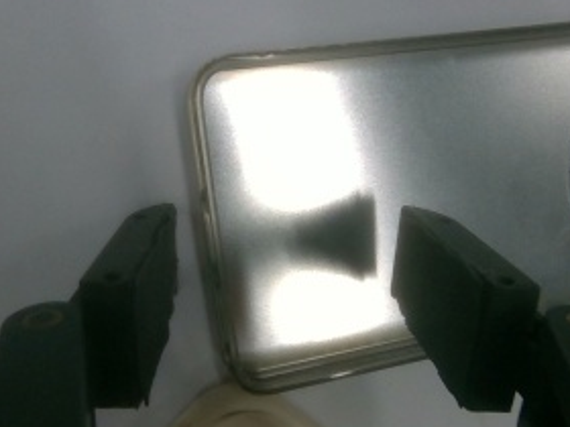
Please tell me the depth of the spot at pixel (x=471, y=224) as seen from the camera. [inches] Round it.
5in.
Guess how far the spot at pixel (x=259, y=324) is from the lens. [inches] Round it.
5in.
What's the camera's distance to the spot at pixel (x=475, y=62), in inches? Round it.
5in.
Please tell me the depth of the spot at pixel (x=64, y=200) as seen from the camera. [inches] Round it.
4in.
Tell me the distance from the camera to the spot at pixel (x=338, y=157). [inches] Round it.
5in.
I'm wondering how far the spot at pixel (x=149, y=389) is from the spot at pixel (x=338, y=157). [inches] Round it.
3in.
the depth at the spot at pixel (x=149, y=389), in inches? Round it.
3in.
